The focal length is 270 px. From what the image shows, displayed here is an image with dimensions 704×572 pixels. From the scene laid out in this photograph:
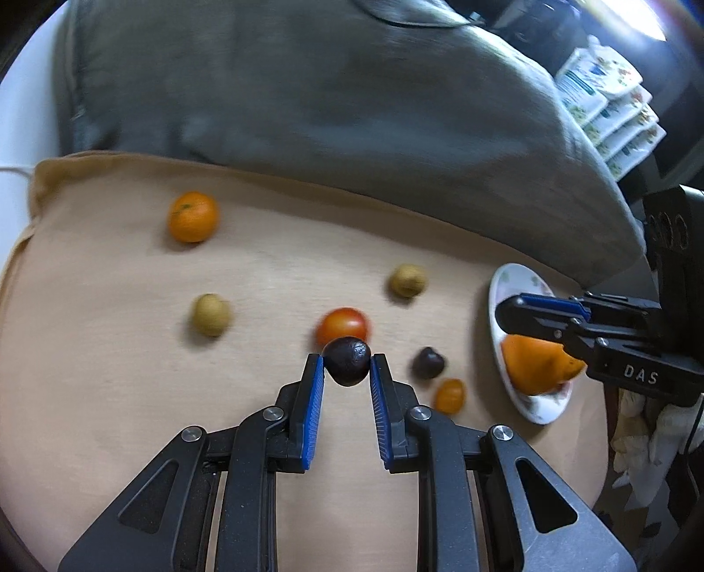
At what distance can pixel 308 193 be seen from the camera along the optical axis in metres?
0.21

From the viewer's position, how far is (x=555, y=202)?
21.0cm

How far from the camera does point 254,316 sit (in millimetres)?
165

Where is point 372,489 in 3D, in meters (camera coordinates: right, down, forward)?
(0.017, 0.129, 0.142)

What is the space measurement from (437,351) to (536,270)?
9.15 inches

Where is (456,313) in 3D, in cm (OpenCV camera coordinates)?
(9.9, 1.9, 23.0)

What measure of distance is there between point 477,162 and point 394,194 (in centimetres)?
7.4

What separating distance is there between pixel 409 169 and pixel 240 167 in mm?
131

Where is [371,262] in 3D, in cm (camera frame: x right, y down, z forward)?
(2.0, -2.4, 21.6)

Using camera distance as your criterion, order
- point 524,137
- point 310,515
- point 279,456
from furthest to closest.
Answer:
point 524,137
point 310,515
point 279,456

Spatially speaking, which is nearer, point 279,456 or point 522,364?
point 279,456

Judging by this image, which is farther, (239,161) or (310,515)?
(239,161)

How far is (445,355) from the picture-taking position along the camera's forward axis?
206 millimetres

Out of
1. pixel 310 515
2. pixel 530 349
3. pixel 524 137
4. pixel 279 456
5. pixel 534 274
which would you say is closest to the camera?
pixel 279 456

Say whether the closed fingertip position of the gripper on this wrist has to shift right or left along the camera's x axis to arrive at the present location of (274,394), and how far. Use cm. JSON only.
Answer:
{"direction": "left", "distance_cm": 4.3}

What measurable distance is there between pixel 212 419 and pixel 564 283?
49.9 centimetres

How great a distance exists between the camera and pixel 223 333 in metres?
0.15

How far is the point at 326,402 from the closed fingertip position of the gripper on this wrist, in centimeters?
4.7

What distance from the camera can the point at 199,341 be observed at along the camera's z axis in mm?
145

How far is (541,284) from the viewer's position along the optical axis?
0.27 m

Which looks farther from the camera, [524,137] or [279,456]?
[524,137]

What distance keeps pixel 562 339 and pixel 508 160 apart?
5.61 inches

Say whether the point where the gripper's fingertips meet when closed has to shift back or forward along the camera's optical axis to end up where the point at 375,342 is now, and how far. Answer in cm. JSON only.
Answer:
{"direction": "forward", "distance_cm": 5.9}

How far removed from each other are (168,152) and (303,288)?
0.16m

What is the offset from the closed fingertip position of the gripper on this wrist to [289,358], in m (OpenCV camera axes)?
(-0.035, 0.007, 0.032)

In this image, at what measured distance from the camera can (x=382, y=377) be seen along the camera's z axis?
97 millimetres

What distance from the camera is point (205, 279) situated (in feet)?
0.53
